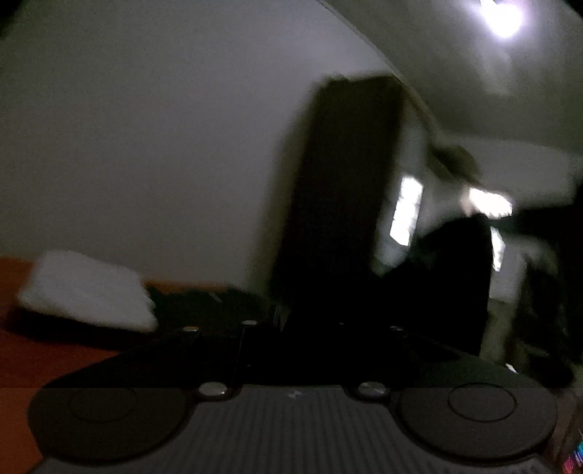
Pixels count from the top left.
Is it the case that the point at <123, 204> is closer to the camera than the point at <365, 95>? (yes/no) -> Yes
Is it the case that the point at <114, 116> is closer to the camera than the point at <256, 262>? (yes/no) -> Yes
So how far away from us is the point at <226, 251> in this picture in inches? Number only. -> 51.3
